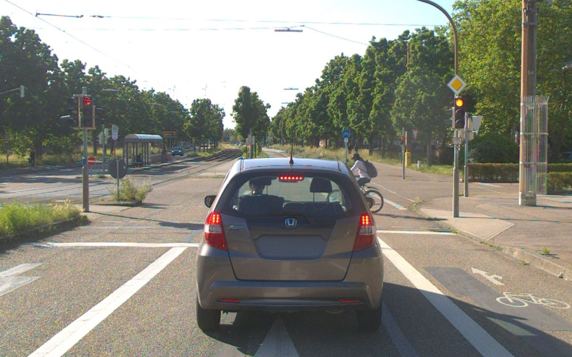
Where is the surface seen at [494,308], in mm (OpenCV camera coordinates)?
(2239, 1325, 7291)

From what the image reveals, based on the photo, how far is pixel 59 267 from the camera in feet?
31.6

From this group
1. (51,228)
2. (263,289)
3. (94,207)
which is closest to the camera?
(263,289)

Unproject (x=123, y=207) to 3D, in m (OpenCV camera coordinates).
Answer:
(-4.99, 0.84, 21.22)

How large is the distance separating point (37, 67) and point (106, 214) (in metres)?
52.7

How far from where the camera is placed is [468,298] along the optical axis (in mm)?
7661

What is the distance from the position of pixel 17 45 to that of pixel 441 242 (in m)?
63.6

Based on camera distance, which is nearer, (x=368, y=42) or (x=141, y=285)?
(x=141, y=285)

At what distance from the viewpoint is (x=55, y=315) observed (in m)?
6.80

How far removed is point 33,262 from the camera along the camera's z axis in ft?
33.0

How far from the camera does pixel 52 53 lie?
264ft

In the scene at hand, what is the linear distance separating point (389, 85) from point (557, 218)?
50746mm

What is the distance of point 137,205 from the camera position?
2195 centimetres

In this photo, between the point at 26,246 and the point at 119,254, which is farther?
the point at 26,246

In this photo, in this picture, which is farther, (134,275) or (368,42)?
(368,42)

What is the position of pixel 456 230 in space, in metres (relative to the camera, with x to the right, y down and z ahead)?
(3.95, 1.15, 15.70)

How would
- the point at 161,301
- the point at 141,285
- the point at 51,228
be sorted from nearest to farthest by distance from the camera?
the point at 161,301
the point at 141,285
the point at 51,228

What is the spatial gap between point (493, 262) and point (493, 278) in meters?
1.63

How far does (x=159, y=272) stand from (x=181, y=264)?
76 cm

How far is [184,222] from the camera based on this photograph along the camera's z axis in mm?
16528

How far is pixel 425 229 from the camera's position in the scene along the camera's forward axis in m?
15.8

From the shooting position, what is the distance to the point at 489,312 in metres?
7.01

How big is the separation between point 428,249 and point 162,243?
475 centimetres
